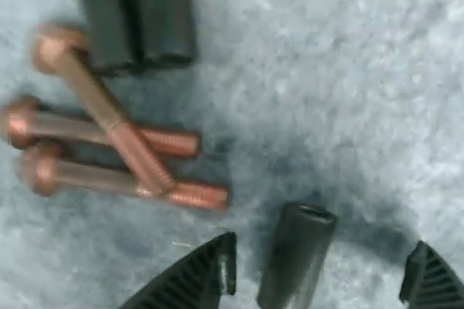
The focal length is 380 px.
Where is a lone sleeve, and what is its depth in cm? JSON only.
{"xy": [295, 259], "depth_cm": 11.6}
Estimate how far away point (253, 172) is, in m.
0.130
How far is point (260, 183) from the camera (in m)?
0.130
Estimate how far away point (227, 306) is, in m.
0.135
